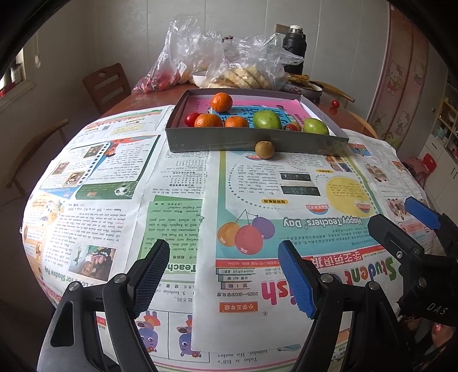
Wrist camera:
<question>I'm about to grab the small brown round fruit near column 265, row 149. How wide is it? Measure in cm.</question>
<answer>2.8 centimeters.</answer>
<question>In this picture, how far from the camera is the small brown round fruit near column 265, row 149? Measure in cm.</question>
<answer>23.2 centimeters.</answer>
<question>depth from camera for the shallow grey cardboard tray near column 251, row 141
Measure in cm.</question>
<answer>24.6 centimeters.</answer>
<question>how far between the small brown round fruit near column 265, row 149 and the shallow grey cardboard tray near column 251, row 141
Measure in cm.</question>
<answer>2.6 centimeters.</answer>
